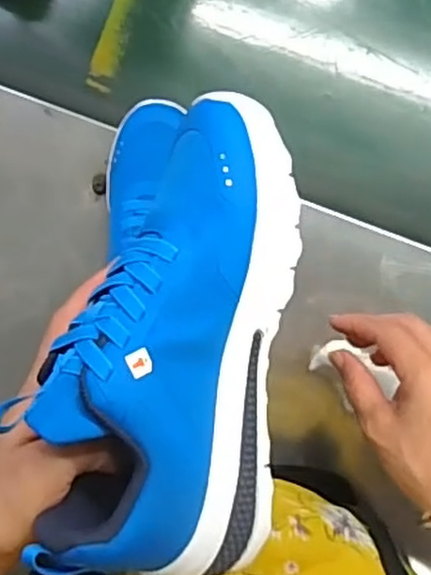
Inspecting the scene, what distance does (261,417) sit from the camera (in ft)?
1.136

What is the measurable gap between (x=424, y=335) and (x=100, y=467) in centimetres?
23.5

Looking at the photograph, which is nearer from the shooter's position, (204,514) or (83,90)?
(204,514)

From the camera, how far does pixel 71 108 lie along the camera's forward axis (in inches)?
22.49

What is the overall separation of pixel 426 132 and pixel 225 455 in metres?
0.374

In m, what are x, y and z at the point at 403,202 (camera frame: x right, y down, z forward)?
(0.154, -0.072, 0.592)

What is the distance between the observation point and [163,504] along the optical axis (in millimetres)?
312

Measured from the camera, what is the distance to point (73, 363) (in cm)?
30.7

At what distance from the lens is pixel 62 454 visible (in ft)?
1.072

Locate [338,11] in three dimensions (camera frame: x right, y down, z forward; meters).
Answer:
(0.103, -0.234, 0.585)

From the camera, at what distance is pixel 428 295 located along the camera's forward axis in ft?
1.886

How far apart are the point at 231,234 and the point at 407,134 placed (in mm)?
324

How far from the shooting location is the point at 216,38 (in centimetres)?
58.7

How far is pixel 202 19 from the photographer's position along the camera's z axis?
0.584m

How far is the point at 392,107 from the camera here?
59.3 centimetres

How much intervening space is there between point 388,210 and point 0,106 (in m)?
0.337

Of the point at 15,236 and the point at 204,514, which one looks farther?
the point at 15,236

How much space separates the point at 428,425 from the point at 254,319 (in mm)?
147

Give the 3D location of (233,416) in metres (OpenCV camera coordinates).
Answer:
(0.007, 0.060, 0.336)

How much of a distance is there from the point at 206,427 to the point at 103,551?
0.070 m
